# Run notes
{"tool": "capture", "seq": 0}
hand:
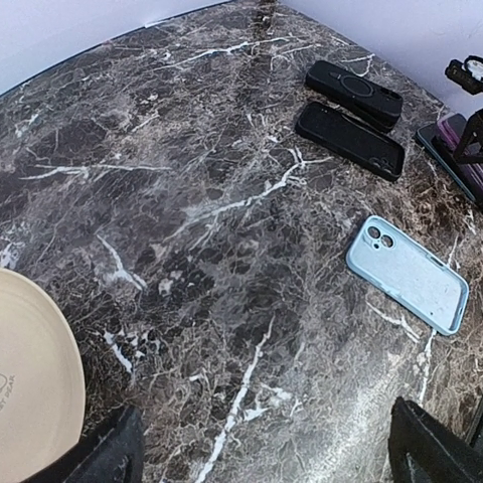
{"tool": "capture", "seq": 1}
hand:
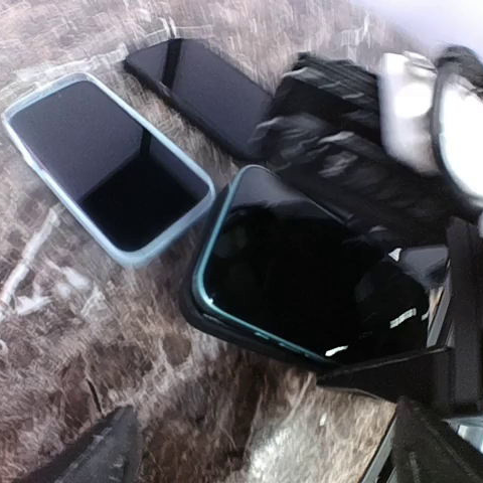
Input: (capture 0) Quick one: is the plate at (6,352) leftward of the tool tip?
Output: Yes.
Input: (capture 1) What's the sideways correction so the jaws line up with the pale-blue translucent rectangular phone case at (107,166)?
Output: Left by 9.2 cm.
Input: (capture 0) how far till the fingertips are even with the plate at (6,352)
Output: About 10.4 cm.
